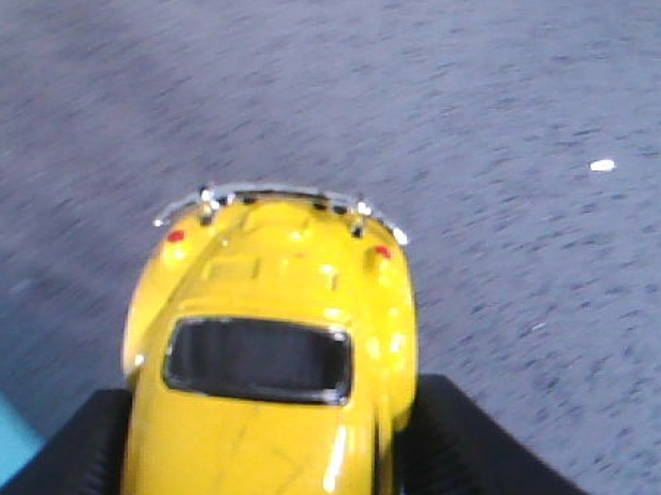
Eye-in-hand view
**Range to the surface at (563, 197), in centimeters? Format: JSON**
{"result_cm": 28.6}

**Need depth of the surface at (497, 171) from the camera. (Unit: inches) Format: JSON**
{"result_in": 11.4}

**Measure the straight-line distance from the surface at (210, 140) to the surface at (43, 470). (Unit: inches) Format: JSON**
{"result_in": 9.1}

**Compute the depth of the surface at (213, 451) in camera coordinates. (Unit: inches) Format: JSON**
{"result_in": 3.6}

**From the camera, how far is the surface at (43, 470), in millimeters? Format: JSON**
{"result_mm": 87}

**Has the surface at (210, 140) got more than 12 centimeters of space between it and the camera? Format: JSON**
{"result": true}

